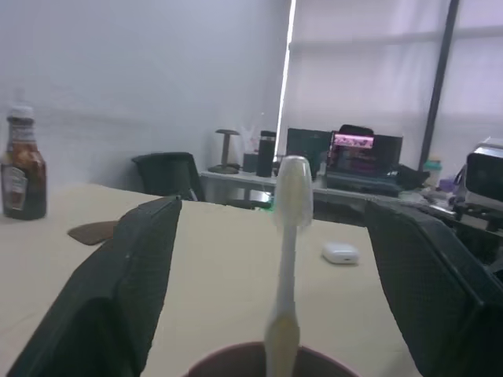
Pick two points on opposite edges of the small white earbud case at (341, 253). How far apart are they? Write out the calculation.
Physical size ≈ 5.9 cm
Edges: (321, 252), (358, 255)
Apparent size = √((358 - 321)² + (255 - 252)²) = 37 px
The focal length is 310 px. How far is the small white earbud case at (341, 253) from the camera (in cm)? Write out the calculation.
Depth = focal length · physical size / apparent size = 310 · 5.9 / 37 = 49.4 cm
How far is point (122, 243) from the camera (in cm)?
6.7
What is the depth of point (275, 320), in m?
0.14
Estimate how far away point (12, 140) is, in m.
0.51
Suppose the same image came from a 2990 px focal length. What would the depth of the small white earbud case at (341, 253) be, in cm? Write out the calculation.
Depth = focal length · physical size / apparent size = 2990 · 5.9 / 37 = 476.8 cm
